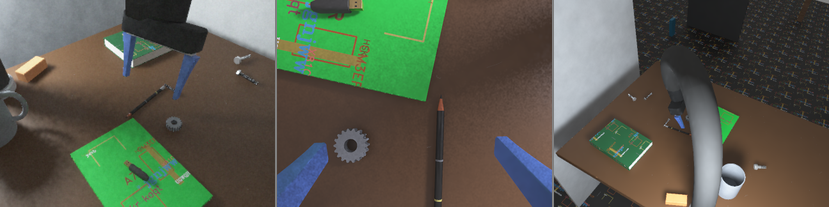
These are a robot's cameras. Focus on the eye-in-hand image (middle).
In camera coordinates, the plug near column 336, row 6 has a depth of 20 centimeters.
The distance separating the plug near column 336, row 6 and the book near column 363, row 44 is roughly 4 centimeters.
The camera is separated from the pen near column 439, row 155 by 21 centimeters.
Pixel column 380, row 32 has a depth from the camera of 21 centimeters.
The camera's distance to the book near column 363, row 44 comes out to 21 centimeters.
